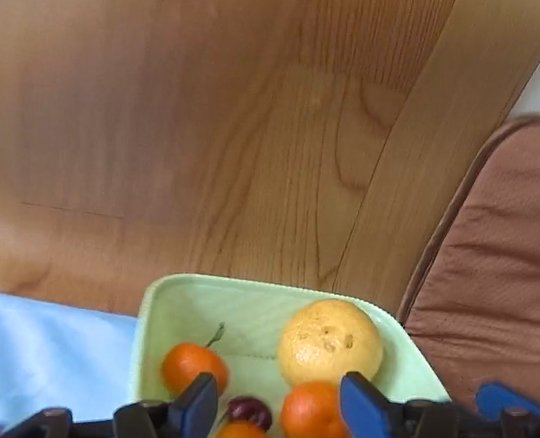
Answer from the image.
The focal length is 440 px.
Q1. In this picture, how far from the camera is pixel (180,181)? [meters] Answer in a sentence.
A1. The distance from the camera to pixel (180,181) is 0.316 meters.

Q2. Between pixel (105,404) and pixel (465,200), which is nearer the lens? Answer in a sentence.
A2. The nearer to the camera, of pixel (465,200) and pixel (105,404), is pixel (105,404).

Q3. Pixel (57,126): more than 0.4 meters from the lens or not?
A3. Nope

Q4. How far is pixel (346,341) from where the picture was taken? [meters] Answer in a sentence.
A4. From the viewpoint of this photo, pixel (346,341) is 0.248 meters away.

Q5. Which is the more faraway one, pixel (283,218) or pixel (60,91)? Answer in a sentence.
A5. Checking pixel (283,218) against pixel (60,91), the farther from the camera turns out to be pixel (283,218).

